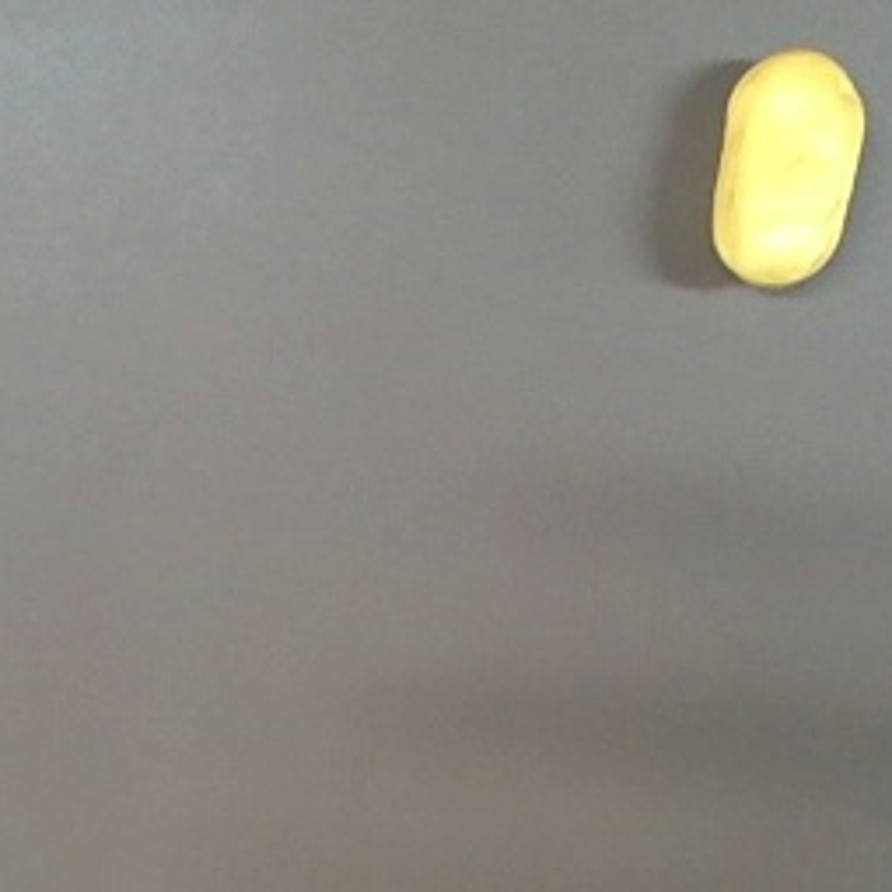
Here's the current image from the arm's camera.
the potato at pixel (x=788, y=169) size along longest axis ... 8.9 centimetres
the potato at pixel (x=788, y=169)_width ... 5.4 centimetres
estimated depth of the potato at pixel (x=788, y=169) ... 52.9 centimetres
